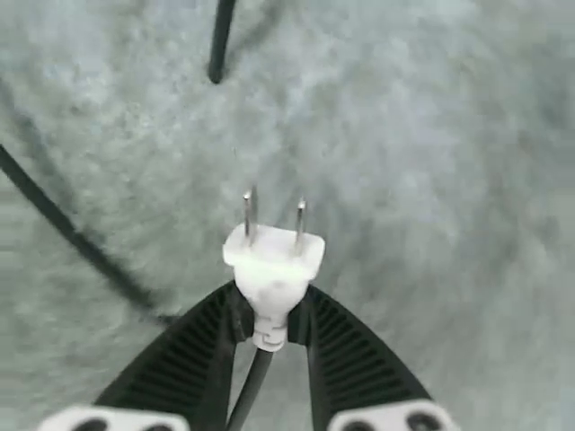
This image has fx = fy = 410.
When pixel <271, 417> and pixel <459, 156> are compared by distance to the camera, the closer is pixel <459, 156>.
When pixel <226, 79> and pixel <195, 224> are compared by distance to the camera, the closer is pixel <226, 79>.
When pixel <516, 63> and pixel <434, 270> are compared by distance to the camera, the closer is pixel <516, 63>.
